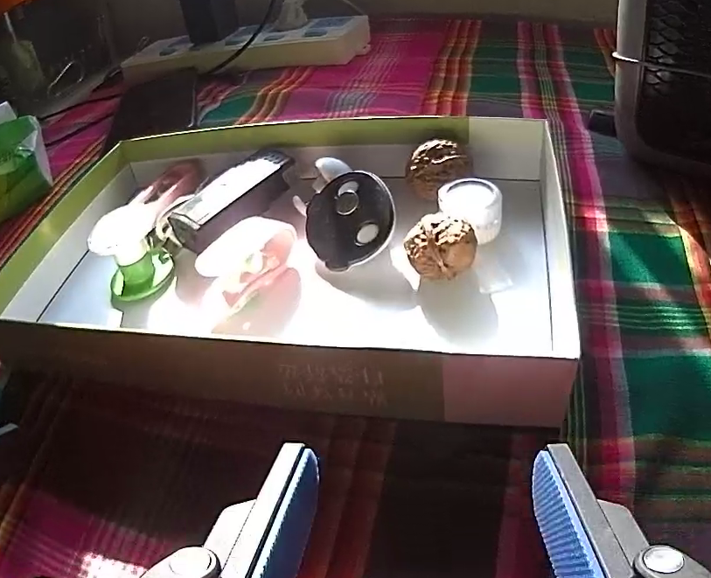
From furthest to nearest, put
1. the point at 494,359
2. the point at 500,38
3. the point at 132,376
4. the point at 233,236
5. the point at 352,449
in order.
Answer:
the point at 500,38 > the point at 233,236 > the point at 132,376 > the point at 352,449 > the point at 494,359

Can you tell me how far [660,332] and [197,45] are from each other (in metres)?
0.48

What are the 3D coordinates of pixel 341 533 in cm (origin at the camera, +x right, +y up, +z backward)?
(-0.5, -7.1, -14.6)

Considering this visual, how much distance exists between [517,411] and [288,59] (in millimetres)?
387

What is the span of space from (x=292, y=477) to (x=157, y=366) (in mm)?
93

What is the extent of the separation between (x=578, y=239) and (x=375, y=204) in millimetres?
91

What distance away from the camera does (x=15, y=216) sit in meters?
0.34

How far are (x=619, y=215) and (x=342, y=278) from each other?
0.442 ft

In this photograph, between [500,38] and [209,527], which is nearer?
[209,527]

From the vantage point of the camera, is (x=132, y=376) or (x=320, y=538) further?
(x=132, y=376)

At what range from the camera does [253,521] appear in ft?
0.29

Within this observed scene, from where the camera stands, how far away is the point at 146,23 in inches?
23.75

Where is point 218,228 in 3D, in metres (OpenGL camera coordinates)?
(-0.063, 0.028, -0.241)

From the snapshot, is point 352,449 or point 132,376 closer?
point 352,449

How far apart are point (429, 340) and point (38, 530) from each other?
0.532ft

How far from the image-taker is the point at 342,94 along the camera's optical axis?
373mm

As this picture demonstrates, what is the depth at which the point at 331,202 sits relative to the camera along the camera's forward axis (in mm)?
236

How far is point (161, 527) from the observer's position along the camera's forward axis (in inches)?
6.05

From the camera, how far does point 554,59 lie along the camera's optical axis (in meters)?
0.40

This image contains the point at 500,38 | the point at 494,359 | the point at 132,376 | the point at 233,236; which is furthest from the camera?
the point at 500,38

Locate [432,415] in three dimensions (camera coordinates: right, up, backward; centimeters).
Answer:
(2.4, -4.0, -16.4)

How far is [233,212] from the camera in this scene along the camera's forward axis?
24.4 cm

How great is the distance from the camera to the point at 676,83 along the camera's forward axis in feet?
0.71
